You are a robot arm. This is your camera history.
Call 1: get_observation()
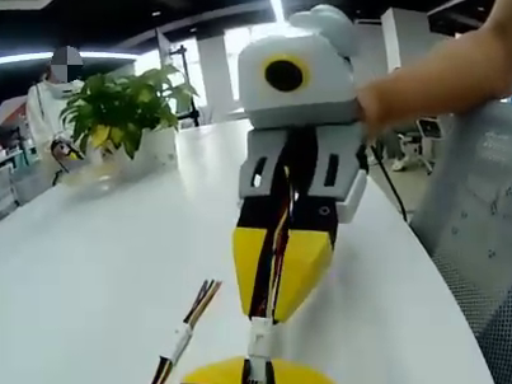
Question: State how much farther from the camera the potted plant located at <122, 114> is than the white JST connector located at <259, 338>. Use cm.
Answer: 47.7 cm.

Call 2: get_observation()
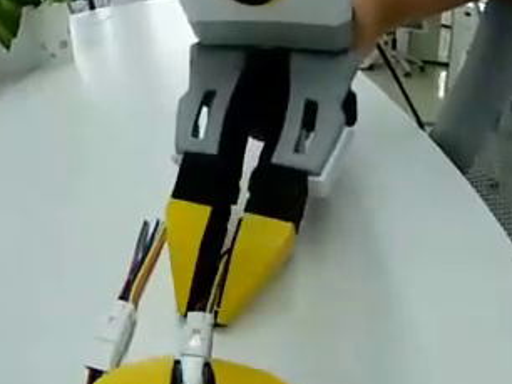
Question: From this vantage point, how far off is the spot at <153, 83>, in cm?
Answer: 39.8 cm.

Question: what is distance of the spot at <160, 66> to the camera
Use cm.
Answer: 45.4 cm.

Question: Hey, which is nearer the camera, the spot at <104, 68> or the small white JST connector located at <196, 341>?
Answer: The small white JST connector located at <196, 341>.

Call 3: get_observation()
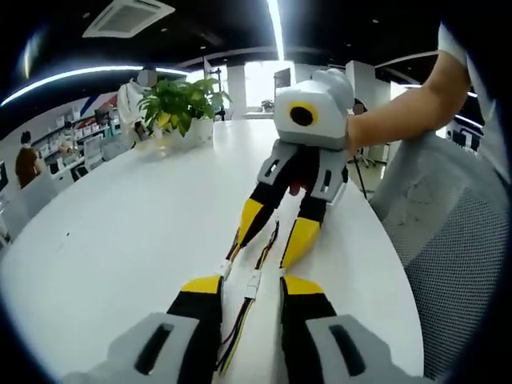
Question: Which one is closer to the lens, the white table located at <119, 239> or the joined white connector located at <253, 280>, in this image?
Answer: The joined white connector.

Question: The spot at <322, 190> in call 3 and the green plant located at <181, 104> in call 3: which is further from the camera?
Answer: The green plant located at <181, 104> in call 3.

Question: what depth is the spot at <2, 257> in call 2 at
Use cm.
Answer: 16.8 cm.

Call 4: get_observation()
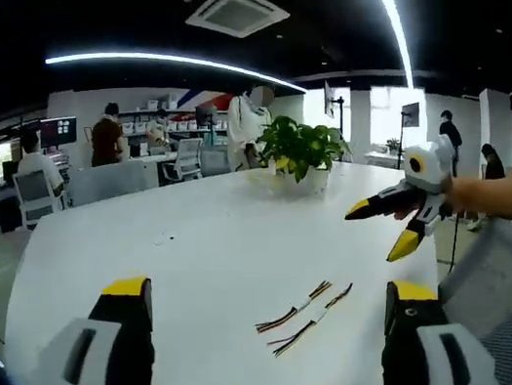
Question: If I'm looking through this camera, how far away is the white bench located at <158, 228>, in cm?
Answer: 56.9 cm.

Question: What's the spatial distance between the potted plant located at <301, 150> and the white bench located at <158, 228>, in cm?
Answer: 57.9 cm.

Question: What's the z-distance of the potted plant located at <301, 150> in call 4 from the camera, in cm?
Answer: 77.3 cm.

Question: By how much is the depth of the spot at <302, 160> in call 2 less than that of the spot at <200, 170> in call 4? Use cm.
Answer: 297.2 cm.

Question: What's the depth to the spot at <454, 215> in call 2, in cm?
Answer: 19.7 cm.

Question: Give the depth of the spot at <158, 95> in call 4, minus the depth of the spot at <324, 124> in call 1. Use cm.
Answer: 479.4 cm.

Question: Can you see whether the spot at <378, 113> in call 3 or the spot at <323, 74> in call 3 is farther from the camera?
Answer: The spot at <378, 113> in call 3.

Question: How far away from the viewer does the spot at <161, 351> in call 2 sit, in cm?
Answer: 13.0 cm.

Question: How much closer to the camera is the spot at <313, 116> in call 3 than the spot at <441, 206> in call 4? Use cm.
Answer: 7.0 cm.

